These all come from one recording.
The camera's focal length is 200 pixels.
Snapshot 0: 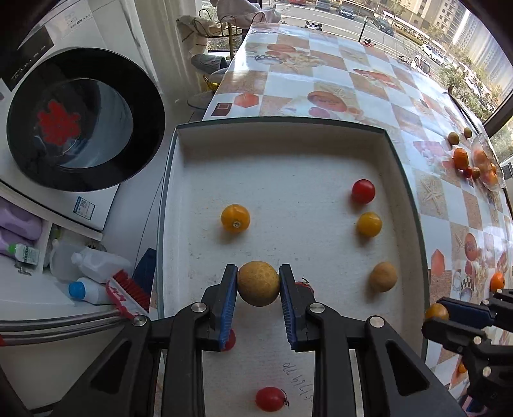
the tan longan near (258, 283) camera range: 10 centimetres
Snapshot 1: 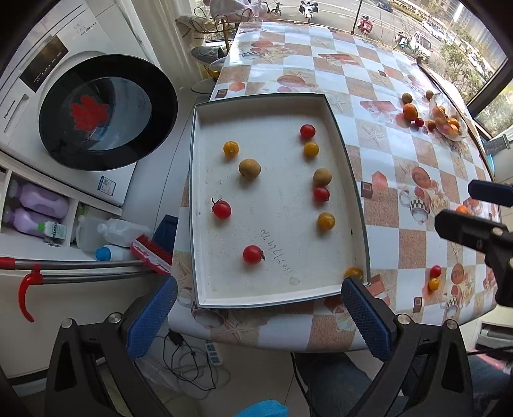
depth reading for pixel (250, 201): 26 centimetres
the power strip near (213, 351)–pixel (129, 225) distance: 64 centimetres
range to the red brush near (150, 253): 63 centimetres
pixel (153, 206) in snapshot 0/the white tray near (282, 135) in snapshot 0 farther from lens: Pixel (153, 206) in snapshot 0
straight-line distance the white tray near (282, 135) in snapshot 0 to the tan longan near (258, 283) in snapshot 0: 13 centimetres
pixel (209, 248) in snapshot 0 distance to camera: 15 centimetres
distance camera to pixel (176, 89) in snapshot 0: 86 centimetres
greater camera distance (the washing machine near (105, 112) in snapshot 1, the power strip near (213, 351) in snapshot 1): The power strip
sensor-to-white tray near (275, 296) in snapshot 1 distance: 23 centimetres
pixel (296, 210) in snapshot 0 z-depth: 16 centimetres
